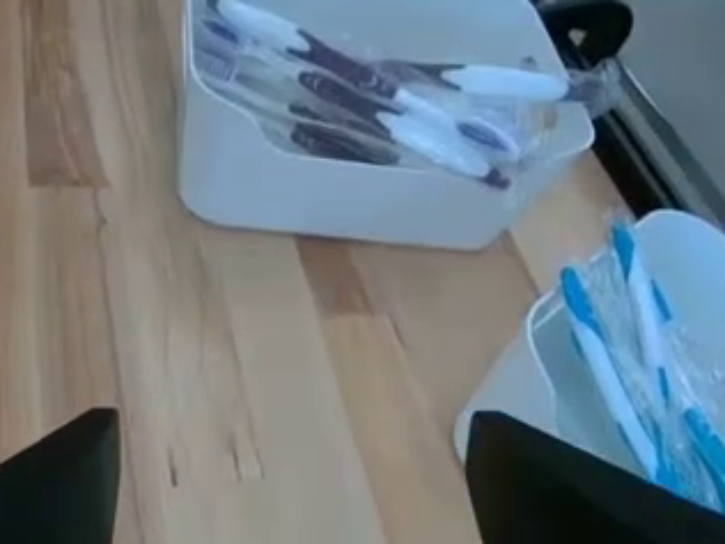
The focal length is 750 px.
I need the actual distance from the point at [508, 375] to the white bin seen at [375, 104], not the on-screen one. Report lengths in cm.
15.3 cm
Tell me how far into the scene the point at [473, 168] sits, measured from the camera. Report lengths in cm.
36.9 cm
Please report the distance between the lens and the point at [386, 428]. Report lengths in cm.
33.6 cm
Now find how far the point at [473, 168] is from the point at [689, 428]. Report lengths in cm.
14.3 cm
